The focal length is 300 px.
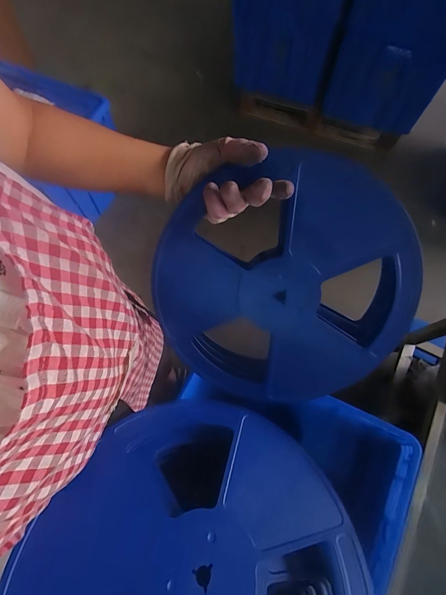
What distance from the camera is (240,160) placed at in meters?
0.325

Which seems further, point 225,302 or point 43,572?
point 225,302

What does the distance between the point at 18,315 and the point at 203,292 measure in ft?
0.752

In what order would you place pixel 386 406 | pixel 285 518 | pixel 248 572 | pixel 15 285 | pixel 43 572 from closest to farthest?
pixel 15 285 → pixel 43 572 → pixel 248 572 → pixel 285 518 → pixel 386 406

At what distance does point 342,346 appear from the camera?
0.390 metres

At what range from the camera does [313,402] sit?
0.774m

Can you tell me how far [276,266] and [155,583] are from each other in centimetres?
33.0

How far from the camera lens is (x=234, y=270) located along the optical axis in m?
0.371

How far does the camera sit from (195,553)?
278 mm

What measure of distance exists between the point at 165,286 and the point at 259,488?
26.1 centimetres

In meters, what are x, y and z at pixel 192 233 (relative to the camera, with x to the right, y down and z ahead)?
(-0.036, -0.077, 0.357)

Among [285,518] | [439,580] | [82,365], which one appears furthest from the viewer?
[439,580]

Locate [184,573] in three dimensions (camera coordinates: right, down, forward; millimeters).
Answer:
(-34, 249, 268)

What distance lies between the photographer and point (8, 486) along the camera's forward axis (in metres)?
0.190

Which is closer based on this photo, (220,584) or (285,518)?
(220,584)

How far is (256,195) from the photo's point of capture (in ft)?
0.978

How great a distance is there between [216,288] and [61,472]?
24.5 centimetres

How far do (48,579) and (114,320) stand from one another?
0.222 metres

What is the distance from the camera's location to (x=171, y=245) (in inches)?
14.53

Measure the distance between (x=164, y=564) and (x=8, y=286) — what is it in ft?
0.907

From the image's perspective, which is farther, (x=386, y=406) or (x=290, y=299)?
(x=386, y=406)

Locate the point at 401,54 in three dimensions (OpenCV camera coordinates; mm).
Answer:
(751, -1022, 1250)

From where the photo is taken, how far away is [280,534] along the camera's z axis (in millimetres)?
304
